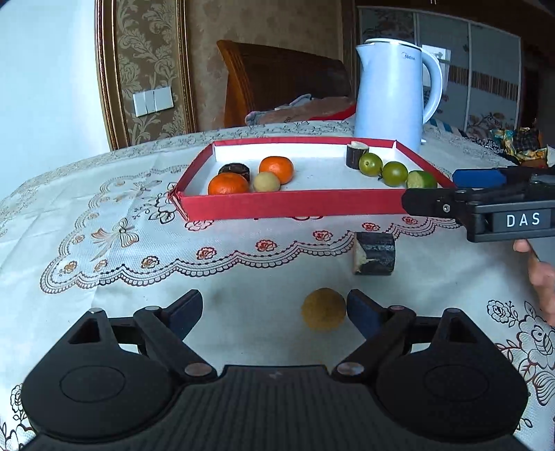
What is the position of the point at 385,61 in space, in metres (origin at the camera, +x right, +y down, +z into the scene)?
(0.206, -0.315, 0.378)

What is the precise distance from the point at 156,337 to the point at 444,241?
0.852 ft

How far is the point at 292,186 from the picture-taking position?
324 mm

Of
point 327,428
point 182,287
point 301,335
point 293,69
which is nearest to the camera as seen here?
point 327,428

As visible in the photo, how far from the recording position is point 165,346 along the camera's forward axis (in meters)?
0.069

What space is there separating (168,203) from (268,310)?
20.1 centimetres

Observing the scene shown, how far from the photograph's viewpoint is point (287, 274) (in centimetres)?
19.8

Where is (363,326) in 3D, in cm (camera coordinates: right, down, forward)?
(4.1, 4.4, 10.9)

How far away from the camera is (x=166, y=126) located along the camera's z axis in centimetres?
92.7

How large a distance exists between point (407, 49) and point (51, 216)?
0.676 metres

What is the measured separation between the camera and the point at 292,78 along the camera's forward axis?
4.863ft

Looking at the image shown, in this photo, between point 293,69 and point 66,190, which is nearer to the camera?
point 66,190

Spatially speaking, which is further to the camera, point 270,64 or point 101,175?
point 270,64

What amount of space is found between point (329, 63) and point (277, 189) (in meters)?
2.338

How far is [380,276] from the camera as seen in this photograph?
0.627 feet

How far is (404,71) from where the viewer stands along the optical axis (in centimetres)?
37.6

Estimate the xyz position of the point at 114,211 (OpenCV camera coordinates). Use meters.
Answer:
(-0.208, -0.026, 0.293)

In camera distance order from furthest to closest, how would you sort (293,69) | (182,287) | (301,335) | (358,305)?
(293,69), (182,287), (301,335), (358,305)

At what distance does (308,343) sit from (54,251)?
0.292 metres

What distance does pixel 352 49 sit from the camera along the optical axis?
2500mm

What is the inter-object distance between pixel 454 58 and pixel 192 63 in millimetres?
3347

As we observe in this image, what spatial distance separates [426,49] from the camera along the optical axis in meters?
2.378

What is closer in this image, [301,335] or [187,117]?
[301,335]
